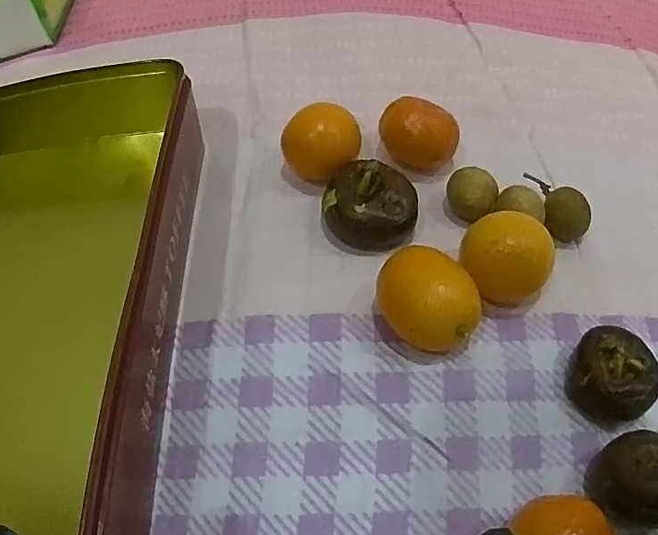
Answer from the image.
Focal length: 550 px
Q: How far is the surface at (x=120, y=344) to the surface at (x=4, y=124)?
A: Roughly 19.7 centimetres in a straight line.
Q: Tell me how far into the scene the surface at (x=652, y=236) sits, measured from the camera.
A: It's roughly 26.5 centimetres from the lens.
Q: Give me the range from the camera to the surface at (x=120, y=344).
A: About 16.5 centimetres from the camera.
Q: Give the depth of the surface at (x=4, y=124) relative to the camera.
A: I'd say 27.5 centimetres.
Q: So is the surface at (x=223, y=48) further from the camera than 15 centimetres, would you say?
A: yes
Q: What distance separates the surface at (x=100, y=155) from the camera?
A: Maybe 29.1 centimetres.
